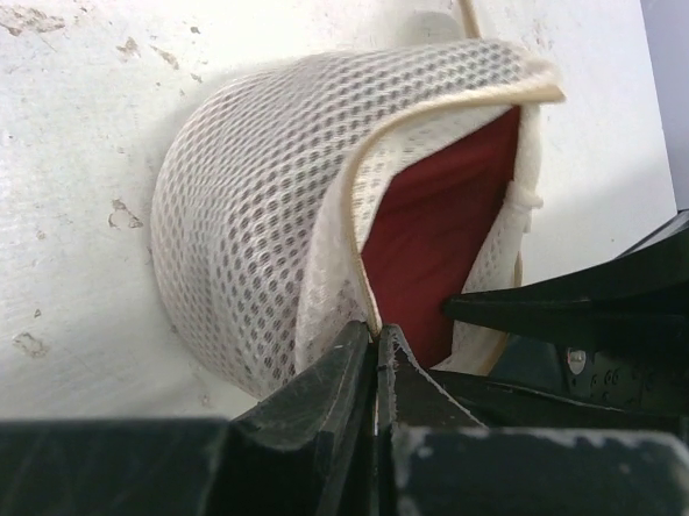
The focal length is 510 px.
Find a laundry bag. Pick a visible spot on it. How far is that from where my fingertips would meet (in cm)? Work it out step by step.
Where the fingertips would meet: pixel (375, 333), depth ≈ 14.9 cm
Laundry bag: pixel (346, 200), depth ≈ 14.7 cm
Forward = object depth - fingertip depth = 14.7 - 14.9 = -0.2 cm
Right of the fingertips ≈ -0.9 cm
Down from the fingertips ≈ -3.9 cm
Straight-line distance = sqrt(forward^2 + right^2 + down^2) = sqrt((-0.2)^2 + (-0.9)^2 + (-3.9)^2) = 4.0 cm
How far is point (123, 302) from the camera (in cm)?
20.7
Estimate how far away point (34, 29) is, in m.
0.190
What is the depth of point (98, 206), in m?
0.202
